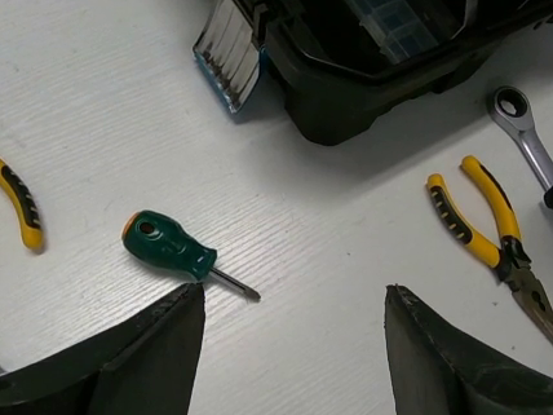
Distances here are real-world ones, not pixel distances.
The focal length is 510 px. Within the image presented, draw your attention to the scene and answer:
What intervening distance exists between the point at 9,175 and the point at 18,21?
0.443 feet

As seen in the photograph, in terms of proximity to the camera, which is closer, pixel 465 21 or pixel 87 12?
pixel 465 21

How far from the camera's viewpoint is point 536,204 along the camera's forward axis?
1.347 feet

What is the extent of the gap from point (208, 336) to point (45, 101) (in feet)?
0.685

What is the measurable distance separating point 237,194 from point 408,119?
160 millimetres

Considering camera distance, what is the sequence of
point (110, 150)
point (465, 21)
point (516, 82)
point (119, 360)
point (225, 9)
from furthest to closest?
point (516, 82) → point (110, 150) → point (225, 9) → point (465, 21) → point (119, 360)

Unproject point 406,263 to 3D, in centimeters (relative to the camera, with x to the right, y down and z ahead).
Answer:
(9.8, 4.2, 37.5)

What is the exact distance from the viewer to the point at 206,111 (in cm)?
39.9

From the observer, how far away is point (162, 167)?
377mm

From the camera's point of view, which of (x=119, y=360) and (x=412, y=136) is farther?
(x=412, y=136)

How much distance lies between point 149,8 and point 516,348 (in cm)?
39.3

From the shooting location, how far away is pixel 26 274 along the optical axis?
0.336m

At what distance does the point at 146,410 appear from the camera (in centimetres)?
9.9

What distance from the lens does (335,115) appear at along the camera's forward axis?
0.353 metres

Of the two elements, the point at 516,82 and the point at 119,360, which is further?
the point at 516,82

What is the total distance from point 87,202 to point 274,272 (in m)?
0.138

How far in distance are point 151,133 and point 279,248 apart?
12.8cm

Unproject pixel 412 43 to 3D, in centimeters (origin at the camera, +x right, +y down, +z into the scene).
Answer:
(11.4, -13.6, 42.2)

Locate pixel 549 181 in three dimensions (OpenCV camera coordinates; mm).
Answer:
(232, -22, 415)

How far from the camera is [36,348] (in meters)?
0.320

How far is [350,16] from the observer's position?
0.443 m

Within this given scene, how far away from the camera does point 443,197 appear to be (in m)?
0.384

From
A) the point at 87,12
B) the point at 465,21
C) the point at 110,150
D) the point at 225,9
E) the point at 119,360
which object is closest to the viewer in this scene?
the point at 119,360
